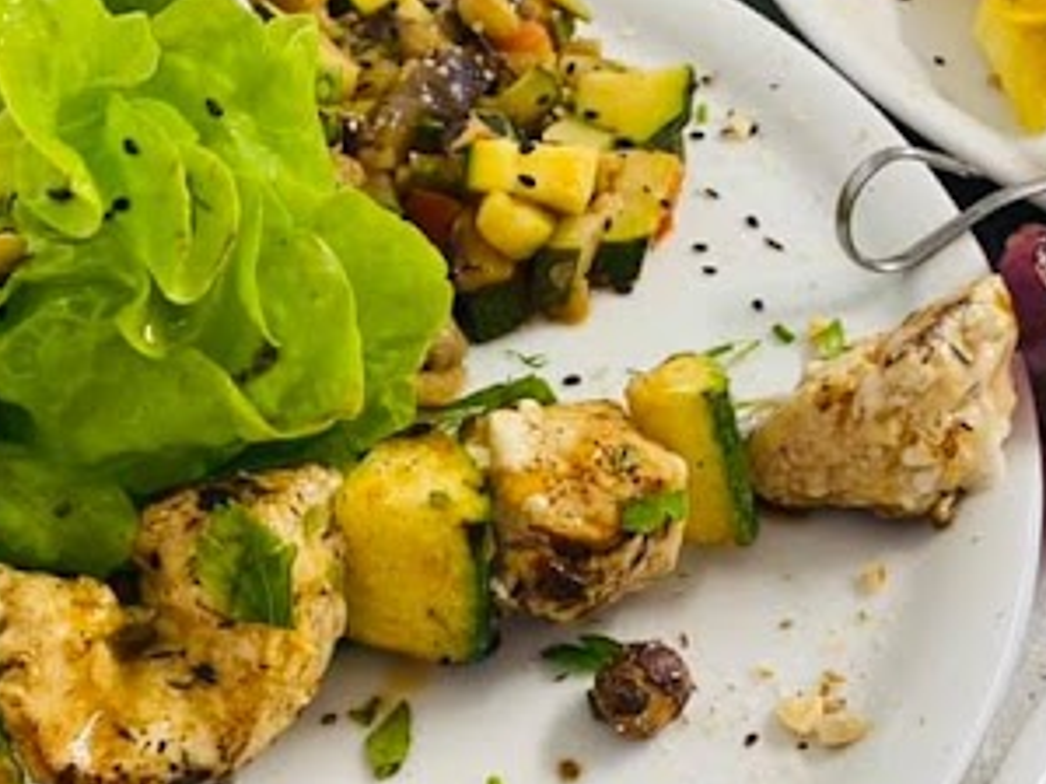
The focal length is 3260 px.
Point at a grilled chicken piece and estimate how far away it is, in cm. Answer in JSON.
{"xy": [169, 645], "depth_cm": 49.9}
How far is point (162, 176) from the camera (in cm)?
49.5
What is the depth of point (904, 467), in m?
0.531
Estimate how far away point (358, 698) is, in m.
0.517
